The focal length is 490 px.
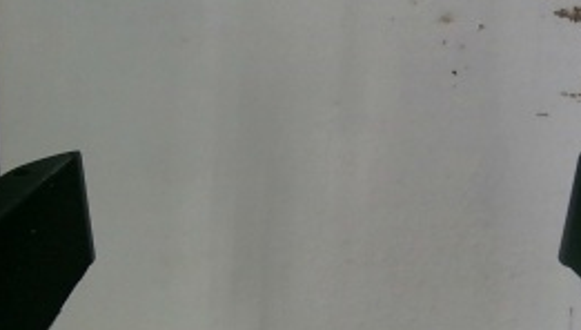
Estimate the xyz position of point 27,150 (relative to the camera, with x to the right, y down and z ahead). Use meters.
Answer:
(-0.106, -0.006, 0.192)

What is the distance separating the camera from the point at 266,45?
19.3cm

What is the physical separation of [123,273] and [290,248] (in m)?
0.07

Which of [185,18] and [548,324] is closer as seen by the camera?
[185,18]

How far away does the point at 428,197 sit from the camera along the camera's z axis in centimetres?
20.2

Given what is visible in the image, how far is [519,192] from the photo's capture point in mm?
204

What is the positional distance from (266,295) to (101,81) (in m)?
0.11

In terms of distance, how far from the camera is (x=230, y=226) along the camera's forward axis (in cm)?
19.9

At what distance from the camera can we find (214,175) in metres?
0.20

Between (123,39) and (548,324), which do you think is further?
(548,324)

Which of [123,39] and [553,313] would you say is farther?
[553,313]

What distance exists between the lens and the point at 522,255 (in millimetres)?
207

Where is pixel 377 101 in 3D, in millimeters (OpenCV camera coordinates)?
(35, -26, 197)

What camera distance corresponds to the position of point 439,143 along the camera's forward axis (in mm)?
200

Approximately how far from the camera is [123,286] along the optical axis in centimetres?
19.9

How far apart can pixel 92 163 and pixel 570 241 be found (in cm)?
16.7

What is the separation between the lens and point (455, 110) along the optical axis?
19.9 centimetres

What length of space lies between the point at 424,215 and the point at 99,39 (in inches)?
5.91

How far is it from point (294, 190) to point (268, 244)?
2.5 centimetres

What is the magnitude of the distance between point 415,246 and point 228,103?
97 millimetres

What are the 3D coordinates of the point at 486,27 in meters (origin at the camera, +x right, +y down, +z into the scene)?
(0.080, -0.056, 0.196)
